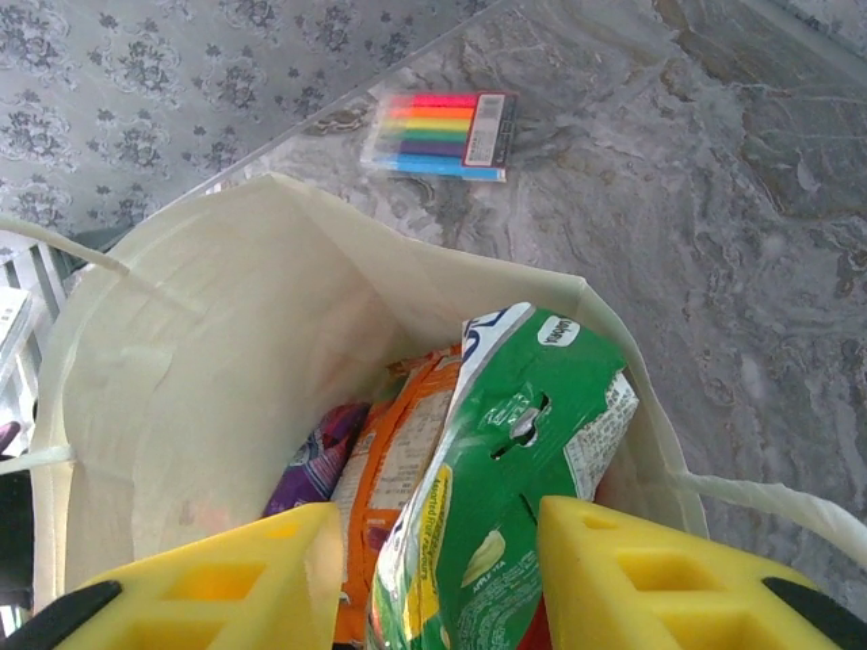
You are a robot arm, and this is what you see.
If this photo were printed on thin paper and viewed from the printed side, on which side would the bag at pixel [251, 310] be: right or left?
left

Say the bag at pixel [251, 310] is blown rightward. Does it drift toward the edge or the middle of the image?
the middle

